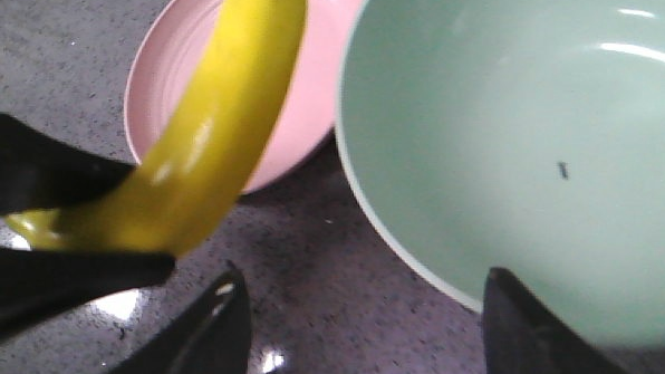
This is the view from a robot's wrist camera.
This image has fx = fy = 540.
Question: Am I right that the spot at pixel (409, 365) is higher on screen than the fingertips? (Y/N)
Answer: N.

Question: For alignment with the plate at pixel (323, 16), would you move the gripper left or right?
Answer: Left, as far as I can tell.

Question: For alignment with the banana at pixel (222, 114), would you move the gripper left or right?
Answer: Left, as far as I can tell.

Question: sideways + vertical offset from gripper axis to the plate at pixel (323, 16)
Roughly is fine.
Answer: It's 2 centimeters to the left and 3 centimeters up.

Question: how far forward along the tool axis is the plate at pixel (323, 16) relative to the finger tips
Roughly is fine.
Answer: That'd be 30 centimeters.

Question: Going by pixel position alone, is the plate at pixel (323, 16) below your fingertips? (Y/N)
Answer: N.

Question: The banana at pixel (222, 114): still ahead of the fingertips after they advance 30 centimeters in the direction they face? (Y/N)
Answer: N

